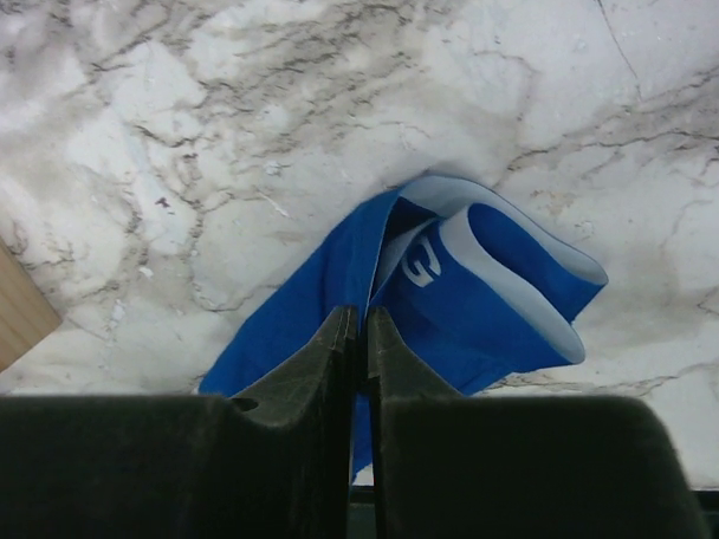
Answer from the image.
Operator: Estimate how far the underwear at pixel x=497, y=292 sits to the left or right of the gripper tips.
1: 4.9 cm right
2: 4.9 cm left
Robot: 1
Operator: find the forward offset of the underwear at pixel x=497, y=292 from the fingertips along the gripper's axis
Robot: 2.2 cm
